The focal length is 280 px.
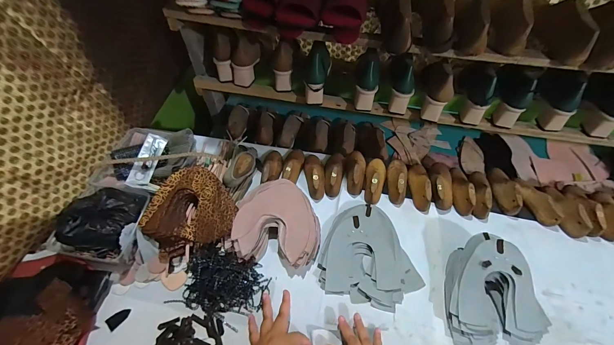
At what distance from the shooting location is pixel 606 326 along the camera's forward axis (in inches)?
22.12

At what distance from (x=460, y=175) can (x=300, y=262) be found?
0.478 metres

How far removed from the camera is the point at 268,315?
525mm

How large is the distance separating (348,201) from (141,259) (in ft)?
1.614

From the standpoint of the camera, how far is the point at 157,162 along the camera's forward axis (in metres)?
0.737

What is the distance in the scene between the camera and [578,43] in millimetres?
546

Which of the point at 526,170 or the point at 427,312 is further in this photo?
the point at 526,170

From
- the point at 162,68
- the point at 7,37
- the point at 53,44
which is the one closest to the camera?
the point at 7,37

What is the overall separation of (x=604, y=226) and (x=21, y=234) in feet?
4.201

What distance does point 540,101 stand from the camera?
0.738 m

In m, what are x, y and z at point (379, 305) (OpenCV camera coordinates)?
(0.145, 0.268, 0.573)

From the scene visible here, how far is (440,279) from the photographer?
2.003 ft

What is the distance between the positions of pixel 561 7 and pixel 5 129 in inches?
45.01

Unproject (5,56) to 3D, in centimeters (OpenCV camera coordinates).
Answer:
(-55.0, -21.2, 51.8)

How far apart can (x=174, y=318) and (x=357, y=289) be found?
37.0cm

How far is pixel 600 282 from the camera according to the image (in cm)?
60.0

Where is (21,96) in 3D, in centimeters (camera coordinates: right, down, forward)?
(-55.8, -14.8, 55.4)

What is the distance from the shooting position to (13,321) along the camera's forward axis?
0.526 m

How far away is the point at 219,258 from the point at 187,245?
0.073 metres

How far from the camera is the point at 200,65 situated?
0.869 meters

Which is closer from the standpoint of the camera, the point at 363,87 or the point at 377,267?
the point at 377,267

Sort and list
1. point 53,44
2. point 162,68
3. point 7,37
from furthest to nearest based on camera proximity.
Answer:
point 162,68, point 53,44, point 7,37
